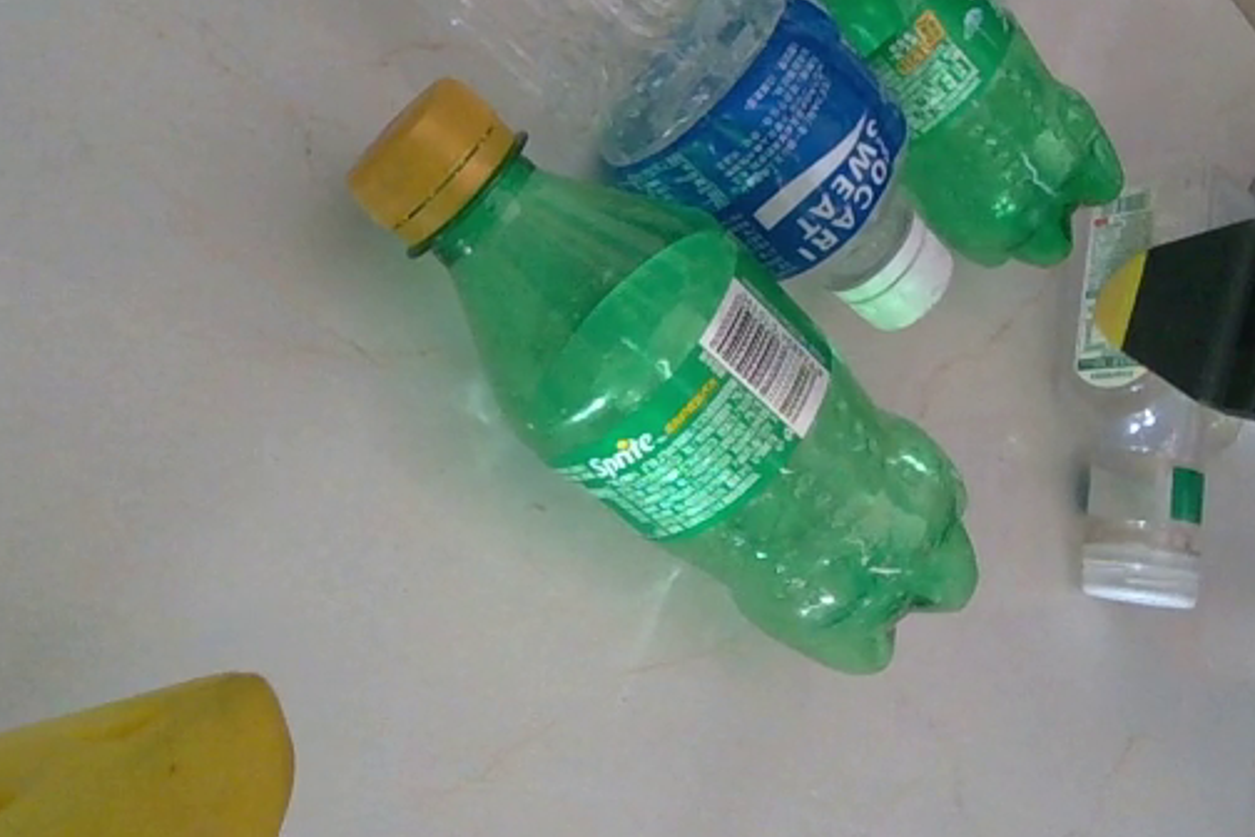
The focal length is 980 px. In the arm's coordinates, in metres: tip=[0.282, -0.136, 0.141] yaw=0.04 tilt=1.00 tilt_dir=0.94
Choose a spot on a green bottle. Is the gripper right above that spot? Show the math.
Green bottle: pixel (653, 364)
Going straight down, the gripper lands at: (303, 678)
Error right in the picture: about 0.037 m
Error up in the picture: about 0.057 m
Picture right, in the arm's axes = (cos(yaw), sin(yaw)) = (cos(0.04), sin(0.04)) = (0.999, 0.040)
Picture up, in the arm's axes = (-sin(yaw), cos(yaw)) = (-0.040, 0.999)
Move = error right * picture right + error up * picture up = 0.037 * (0.999, 0.040) + 0.057 * (-0.040, 0.999) = (0.035, 0.058) m
New position = tip + move = (0.282, -0.136) + (0.035, 0.058) = (0.317, -0.078) m
Distance to move = sqrt(0.035^2 + 0.058^2) = 0.068 m
Lined up (within 0.02 m)? 0.068 >= 0.02, so no
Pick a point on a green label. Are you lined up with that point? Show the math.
Green label: pixel (952, 46)
Going straight down, the gripper lands at: (303, 678)
Error right in the picture: about 0.132 m
Error up in the picture: about 0.162 m
Picture right, in the arm's axes = (cos(yaw), sin(yaw)) = (cos(0.04), sin(0.04)) = (0.999, 0.040)
Picture up, in the arm's axes = (-sin(yaw), cos(yaw)) = (-0.040, 0.999)
Move = error right * picture right + error up * picture up = 0.132 * (0.999, 0.040) + 0.162 * (-0.040, 0.999) = (0.125, 0.167) m
New position = tip + move = (0.282, -0.136) + (0.125, 0.167) = (0.407, 0.031) m
Distance to move = sqrt(0.125^2 + 0.167^2) = 0.209 m
Lined up (within 0.02 m)? 0.209 >= 0.02, so no
